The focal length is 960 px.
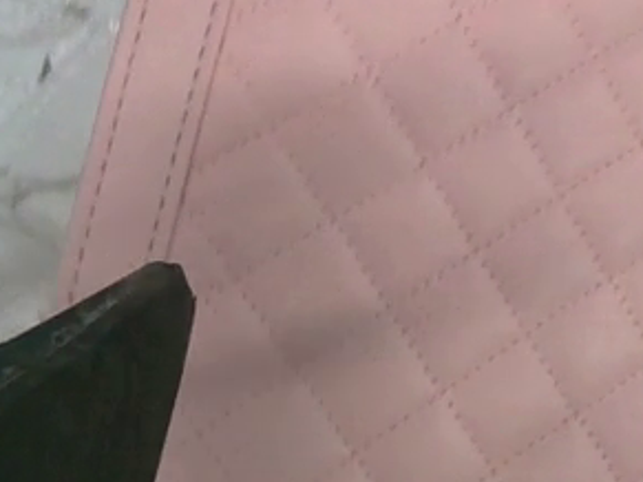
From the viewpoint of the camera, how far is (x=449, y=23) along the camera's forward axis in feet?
0.686

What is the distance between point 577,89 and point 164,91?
0.092m

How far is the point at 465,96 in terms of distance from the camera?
0.212 metres

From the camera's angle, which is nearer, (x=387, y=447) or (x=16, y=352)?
(x=16, y=352)

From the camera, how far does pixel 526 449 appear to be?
0.740 feet

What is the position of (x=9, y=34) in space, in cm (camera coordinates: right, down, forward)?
(-8.9, -6.1, 29.4)

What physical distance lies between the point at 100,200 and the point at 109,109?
0.018 metres

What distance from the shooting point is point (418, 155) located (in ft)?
0.697

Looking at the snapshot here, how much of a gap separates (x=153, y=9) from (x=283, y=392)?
3.35 inches

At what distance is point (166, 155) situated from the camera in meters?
0.204

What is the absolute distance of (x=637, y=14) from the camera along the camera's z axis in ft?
0.701

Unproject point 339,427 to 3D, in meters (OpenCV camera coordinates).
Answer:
(0.005, 0.041, 0.217)

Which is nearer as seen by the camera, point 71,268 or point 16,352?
point 16,352

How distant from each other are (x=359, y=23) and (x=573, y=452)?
4.46 inches

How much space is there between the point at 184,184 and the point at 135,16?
0.036m

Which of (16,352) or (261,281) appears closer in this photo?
(16,352)

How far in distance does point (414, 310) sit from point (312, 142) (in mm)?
44

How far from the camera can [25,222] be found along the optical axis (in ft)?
0.994

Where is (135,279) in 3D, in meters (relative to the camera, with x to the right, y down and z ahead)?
(-0.025, 0.005, 0.140)

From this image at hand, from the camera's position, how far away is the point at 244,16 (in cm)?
20.2

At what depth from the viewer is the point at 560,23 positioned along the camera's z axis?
8.38 inches
